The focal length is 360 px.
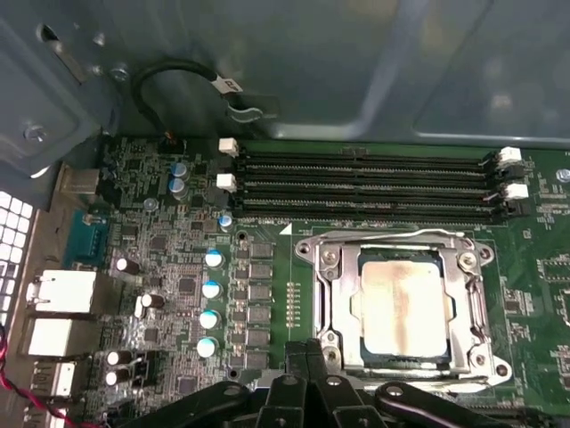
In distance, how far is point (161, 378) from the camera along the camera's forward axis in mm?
162

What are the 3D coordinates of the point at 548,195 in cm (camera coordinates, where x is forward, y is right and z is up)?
(19.3, 14.7, 1.2)

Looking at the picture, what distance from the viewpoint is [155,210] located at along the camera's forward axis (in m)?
0.186

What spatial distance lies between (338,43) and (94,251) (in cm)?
14.8

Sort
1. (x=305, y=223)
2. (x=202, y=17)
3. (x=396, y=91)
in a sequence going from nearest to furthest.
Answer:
(x=202, y=17) < (x=396, y=91) < (x=305, y=223)

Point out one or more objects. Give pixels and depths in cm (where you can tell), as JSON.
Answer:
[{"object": "thin wire lever", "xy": [383, 235]}, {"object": "cpu cover", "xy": [464, 294], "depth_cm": 17.0}]

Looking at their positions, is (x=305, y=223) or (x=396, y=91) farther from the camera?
(x=305, y=223)

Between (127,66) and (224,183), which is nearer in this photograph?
(127,66)

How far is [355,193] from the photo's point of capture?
188 millimetres

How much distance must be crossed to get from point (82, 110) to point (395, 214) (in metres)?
0.152

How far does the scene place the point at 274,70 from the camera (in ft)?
0.505

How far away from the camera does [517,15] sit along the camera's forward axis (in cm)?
12.0

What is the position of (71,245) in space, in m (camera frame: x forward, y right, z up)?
(0.168, -0.102, -0.013)

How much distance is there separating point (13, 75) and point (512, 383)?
233 millimetres

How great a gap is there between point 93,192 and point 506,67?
0.188 m

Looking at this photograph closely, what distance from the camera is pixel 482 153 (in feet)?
0.649

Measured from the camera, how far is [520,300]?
0.176m

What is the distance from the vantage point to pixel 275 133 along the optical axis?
0.200 m
